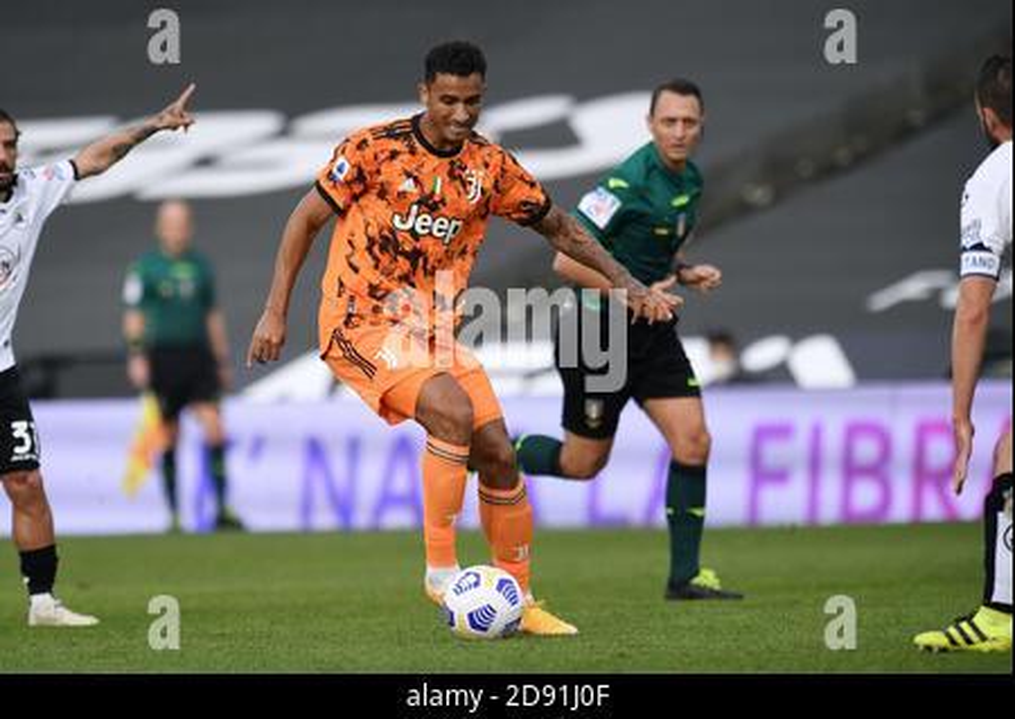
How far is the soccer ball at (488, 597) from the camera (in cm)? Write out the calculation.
Edges: (442, 602), (524, 602)
Actual size: about 28.4 cm
Size in the image = 524 - 442 = 82 px
Focal length: about 4210 px
Depth = focal length * actual size / size in the image = 4210 * 28.4 / 82 = 1458.1 cm
